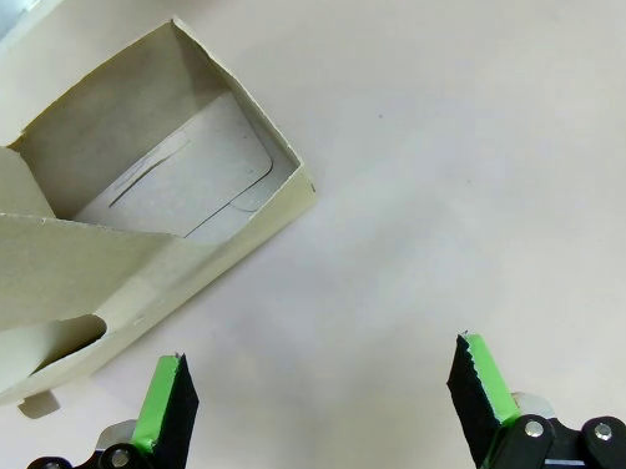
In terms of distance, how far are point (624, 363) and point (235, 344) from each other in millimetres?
228

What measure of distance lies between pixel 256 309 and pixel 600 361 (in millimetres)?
200

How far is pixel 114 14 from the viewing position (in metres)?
0.265

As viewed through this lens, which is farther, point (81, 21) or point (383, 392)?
point (81, 21)

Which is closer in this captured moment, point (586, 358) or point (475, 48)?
point (586, 358)

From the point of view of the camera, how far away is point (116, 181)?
9.94 inches

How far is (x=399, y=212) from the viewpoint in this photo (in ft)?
0.772

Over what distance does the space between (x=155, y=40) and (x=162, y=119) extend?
0.067 meters

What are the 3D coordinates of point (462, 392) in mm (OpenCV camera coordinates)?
(44, 46, 124)

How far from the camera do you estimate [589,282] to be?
221mm

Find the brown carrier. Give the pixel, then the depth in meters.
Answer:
[146, 188], 0.251 meters

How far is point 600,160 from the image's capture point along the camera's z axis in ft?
0.740

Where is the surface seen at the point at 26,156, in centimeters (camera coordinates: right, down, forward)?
(-13.1, -3.7, 17.6)

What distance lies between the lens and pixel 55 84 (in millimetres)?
265

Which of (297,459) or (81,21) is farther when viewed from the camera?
(81,21)

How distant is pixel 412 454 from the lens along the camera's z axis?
223 millimetres

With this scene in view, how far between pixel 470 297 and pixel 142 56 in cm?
19.7

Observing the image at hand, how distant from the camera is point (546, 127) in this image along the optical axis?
0.757ft
